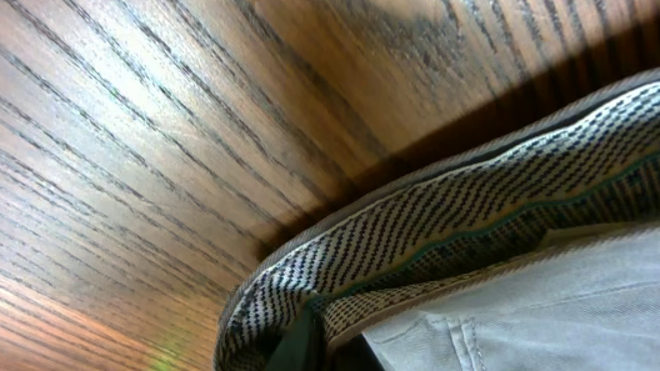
Next: the point at column 286, row 306 or the point at column 579, row 3, which is closer to the camera? Reply in plain English.
The point at column 579, row 3, by the look of it.
Find the distance between the point at column 154, row 319 and the camera. Measure in centimeters. Reply in plain English.
I'd estimate 11.7 cm.
please estimate depth for the point at column 81, row 66
Measure in centimeters. Reply in plain English.
I'd estimate 6.8 cm.
